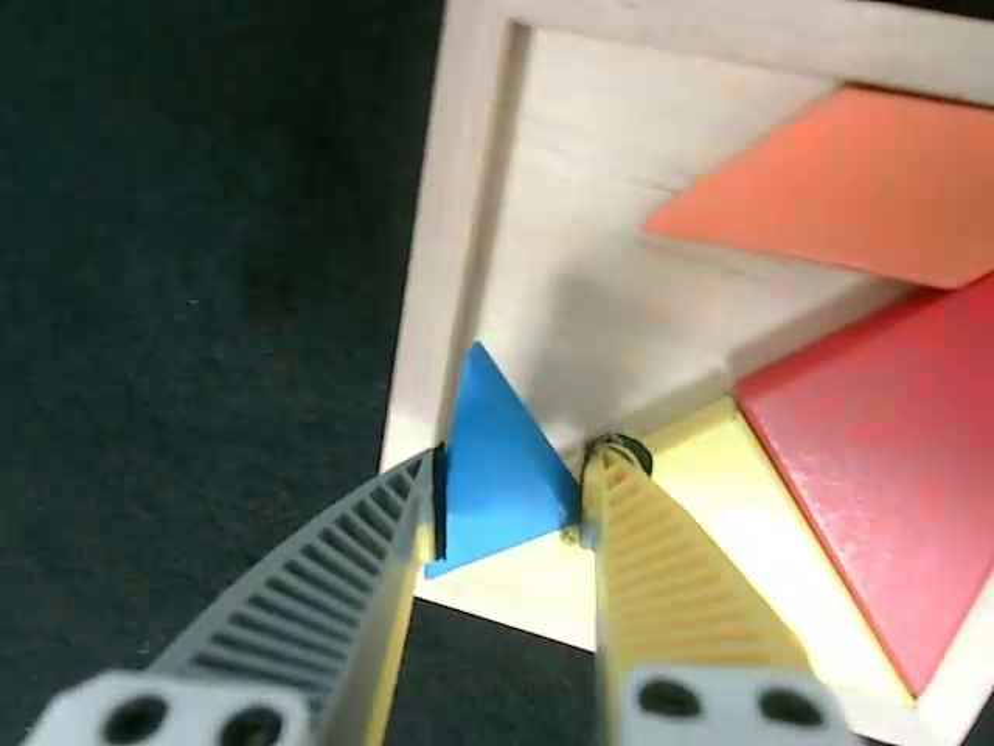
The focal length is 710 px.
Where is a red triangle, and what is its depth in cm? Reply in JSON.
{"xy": [903, 449], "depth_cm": 11.5}
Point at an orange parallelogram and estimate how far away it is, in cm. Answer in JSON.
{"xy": [847, 187], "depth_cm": 10.5}
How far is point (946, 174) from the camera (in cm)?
10.0
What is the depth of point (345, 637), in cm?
8.4
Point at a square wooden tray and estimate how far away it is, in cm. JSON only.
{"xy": [466, 202], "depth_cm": 12.0}
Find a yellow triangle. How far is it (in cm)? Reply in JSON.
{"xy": [744, 490], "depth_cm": 12.4}
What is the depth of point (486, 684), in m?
0.154
